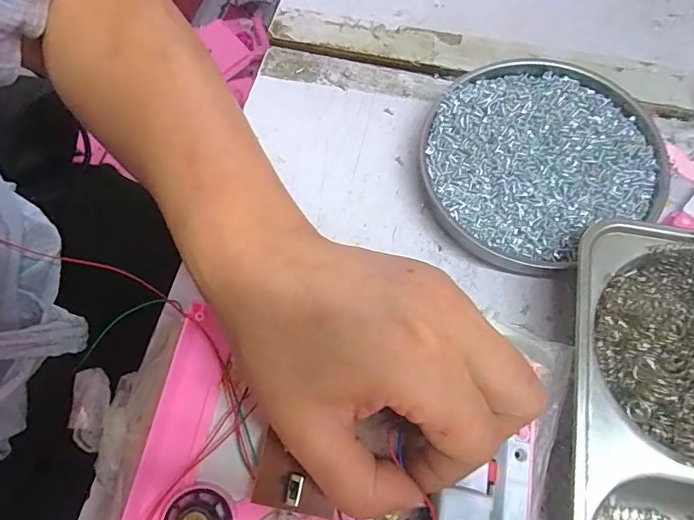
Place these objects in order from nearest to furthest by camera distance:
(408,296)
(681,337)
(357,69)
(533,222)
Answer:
1. (408,296)
2. (681,337)
3. (533,222)
4. (357,69)

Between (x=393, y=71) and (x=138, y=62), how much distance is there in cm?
17.4

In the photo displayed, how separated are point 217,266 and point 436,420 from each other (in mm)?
96

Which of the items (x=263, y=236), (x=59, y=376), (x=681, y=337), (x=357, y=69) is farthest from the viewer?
(x=59, y=376)

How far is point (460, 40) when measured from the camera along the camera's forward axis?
1.092ft

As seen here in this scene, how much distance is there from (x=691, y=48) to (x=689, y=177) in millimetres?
100

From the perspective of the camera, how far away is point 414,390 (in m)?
0.149

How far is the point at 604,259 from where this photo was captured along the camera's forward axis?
0.238 metres

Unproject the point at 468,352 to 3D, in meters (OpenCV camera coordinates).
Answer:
(0.040, 0.030, 0.159)

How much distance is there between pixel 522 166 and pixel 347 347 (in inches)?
7.27

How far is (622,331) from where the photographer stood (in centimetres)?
22.6

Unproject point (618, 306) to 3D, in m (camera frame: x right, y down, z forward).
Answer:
(0.126, 0.022, 0.226)

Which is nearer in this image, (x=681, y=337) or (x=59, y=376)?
(x=681, y=337)

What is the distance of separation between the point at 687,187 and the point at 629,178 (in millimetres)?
48

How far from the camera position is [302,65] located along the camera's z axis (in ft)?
1.108

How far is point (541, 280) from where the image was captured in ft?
0.898

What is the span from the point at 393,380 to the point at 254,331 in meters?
0.052

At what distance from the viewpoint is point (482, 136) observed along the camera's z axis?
0.944ft

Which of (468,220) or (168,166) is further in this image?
(468,220)

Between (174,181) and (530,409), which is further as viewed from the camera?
(174,181)

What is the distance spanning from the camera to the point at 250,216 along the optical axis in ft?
0.625

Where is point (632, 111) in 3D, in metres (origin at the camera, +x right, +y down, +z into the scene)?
(0.171, -0.089, 0.290)

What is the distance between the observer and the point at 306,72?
1.100 ft
